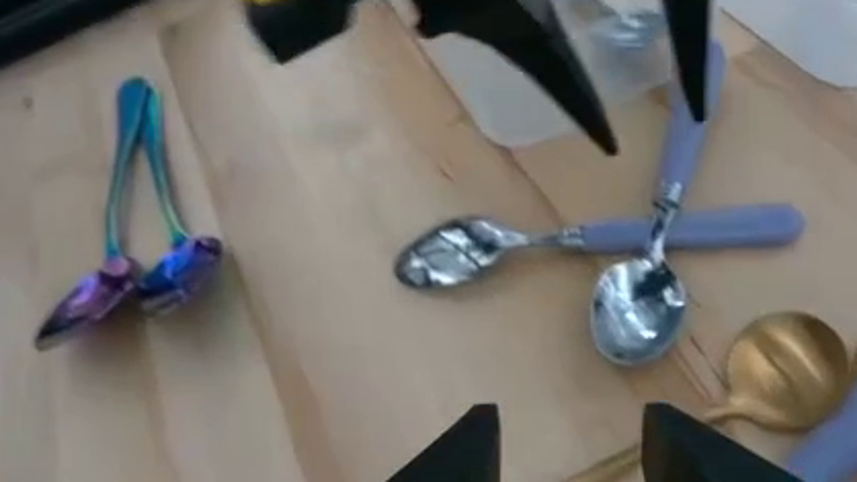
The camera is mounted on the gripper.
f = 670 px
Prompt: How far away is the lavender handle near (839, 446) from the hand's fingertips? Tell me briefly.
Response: About 13.8 cm straight-line.

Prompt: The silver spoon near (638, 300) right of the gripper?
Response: Yes.

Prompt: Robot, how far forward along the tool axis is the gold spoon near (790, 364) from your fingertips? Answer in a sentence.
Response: That'd be 10.6 cm.

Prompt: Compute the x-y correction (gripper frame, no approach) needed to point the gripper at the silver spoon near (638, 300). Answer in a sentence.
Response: The in-plane displacement from the gripper axis to the silver spoon near (638, 300) amounts to 3.3 cm to the right and 2.5 cm down.

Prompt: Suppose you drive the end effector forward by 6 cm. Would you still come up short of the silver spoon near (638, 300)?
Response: Yes.

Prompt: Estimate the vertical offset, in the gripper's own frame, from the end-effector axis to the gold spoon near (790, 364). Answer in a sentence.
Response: The up/down move of the end effector in its own frame that lines it up with the gold spoon near (790, 364) is 3.8 cm down.

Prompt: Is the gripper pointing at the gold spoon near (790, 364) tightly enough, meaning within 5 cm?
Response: No.

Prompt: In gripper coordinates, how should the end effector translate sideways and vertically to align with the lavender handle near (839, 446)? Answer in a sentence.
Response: The gripper should go 9.2 cm to the right and 5.8 cm down.

